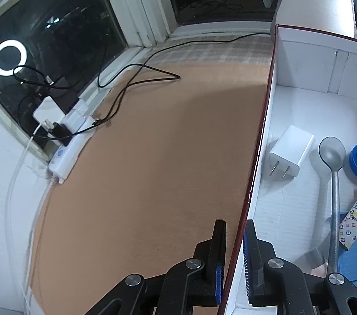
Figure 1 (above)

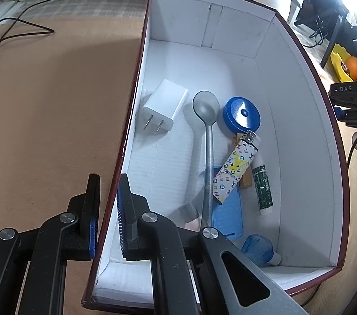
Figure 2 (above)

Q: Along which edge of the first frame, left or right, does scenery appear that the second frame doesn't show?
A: left
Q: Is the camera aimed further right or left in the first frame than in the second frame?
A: left
